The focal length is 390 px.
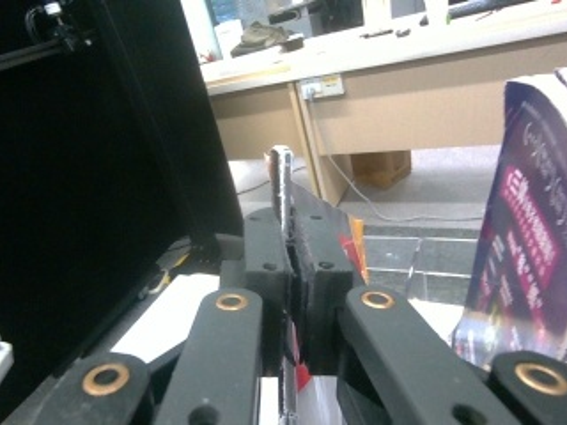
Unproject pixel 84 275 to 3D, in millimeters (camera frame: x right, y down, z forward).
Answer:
(-730, 231, 1347)

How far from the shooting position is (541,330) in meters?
0.178

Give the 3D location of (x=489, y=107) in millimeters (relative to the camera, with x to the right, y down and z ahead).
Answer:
(697, -359, 1372)

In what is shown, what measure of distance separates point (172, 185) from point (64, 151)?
1.489 feet

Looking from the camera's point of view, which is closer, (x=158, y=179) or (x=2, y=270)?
(x=2, y=270)

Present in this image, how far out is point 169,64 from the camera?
1344mm

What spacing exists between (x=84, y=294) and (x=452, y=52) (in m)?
1.526

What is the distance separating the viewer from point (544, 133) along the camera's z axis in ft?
0.687

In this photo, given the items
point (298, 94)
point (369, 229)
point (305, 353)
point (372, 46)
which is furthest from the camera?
point (369, 229)

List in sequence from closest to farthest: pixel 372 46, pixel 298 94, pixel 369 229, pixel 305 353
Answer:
pixel 305 353 → pixel 372 46 → pixel 298 94 → pixel 369 229

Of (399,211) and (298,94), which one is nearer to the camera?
(298,94)

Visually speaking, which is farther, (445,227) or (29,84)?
(445,227)

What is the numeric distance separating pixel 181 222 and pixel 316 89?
2.810 feet

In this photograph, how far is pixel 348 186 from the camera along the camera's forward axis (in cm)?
208.3

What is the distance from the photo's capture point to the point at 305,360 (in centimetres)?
8.4

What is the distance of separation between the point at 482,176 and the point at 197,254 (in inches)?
55.41

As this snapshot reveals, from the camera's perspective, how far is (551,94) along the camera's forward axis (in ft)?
0.697

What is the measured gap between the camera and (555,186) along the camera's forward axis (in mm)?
185

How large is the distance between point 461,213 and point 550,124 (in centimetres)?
163.5

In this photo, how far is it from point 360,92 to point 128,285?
3.986ft

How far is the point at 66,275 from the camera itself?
1.276 meters

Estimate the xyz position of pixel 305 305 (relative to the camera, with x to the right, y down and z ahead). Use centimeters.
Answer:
(0.4, 2.0, 8.2)

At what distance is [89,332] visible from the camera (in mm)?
1371
